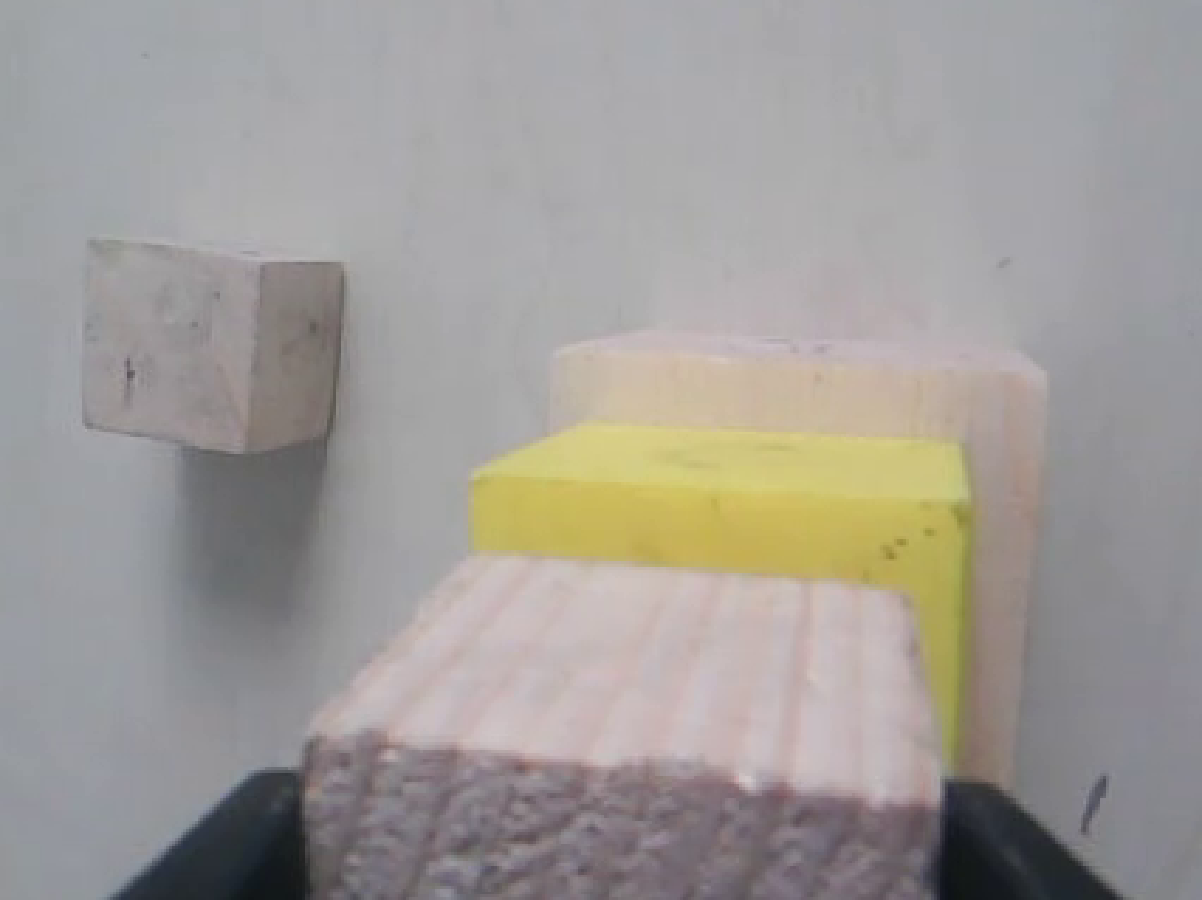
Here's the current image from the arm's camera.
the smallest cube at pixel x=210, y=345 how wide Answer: 5.4 centimeters
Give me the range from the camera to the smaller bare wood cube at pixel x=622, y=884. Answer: 9.9 centimeters
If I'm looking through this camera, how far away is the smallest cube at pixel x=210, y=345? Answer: 28.2 centimeters
